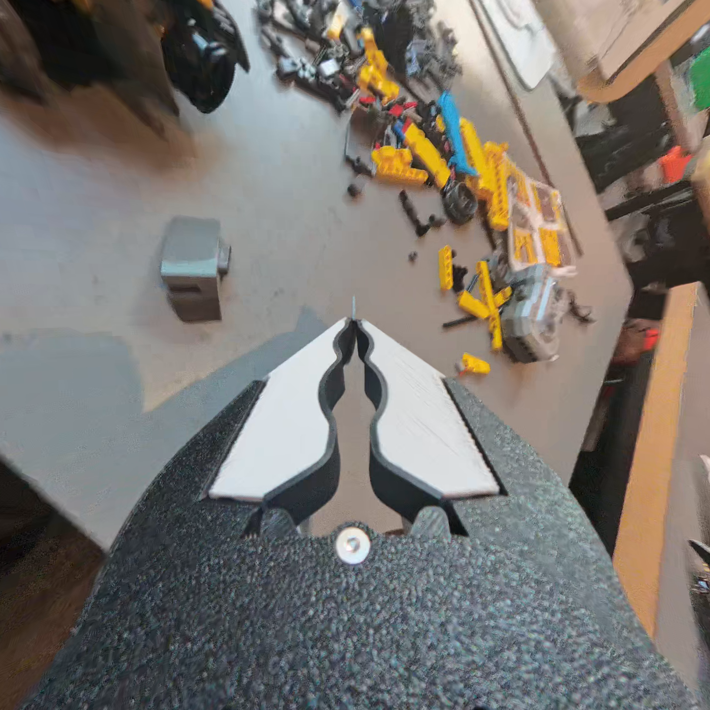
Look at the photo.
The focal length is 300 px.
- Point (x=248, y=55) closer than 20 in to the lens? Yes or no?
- yes
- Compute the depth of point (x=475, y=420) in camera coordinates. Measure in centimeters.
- 8.2 cm
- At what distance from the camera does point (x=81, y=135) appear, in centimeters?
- 14.3 cm
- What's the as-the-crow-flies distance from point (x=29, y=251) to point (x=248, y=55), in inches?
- 7.2 in
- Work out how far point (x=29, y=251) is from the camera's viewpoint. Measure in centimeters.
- 12.7 cm
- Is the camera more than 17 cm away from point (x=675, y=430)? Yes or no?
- yes
